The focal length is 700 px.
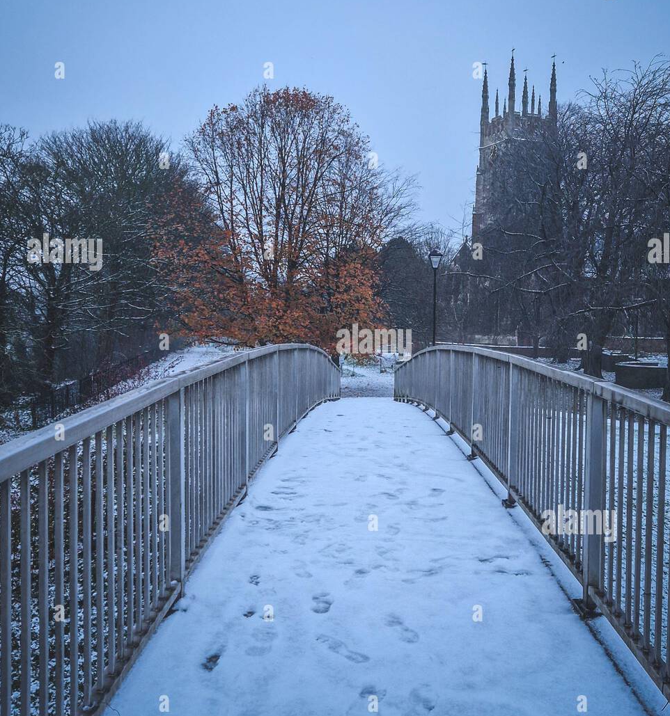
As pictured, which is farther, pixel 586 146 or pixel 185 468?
pixel 586 146

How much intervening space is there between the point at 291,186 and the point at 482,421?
1905 centimetres

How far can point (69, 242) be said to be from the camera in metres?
22.3

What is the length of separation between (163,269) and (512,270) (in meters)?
12.0

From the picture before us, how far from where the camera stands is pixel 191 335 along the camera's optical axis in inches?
934

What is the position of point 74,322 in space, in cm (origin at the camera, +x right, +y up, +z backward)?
(-865, 117, -2405)

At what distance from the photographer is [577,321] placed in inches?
764

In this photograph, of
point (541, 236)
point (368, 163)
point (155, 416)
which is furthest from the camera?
point (368, 163)

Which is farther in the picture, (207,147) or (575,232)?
(207,147)

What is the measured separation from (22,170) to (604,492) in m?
20.1

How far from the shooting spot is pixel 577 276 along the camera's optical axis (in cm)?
1928

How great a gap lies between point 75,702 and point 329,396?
44.9 feet

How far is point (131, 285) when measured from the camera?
94.9 ft

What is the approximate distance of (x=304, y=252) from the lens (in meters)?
23.6

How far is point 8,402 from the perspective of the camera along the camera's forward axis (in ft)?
72.3

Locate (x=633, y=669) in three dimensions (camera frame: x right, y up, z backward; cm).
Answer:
(120, -125, -274)

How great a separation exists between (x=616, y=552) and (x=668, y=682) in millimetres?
688

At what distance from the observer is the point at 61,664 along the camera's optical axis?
217 cm

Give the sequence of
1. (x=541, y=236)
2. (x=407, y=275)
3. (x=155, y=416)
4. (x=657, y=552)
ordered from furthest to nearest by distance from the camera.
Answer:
(x=407, y=275), (x=541, y=236), (x=155, y=416), (x=657, y=552)

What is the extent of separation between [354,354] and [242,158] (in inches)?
303

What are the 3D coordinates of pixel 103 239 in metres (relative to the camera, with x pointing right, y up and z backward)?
(-7.93, 4.06, -24.80)

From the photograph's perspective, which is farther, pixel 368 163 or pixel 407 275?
pixel 407 275

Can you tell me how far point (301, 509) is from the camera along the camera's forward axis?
5.16 metres
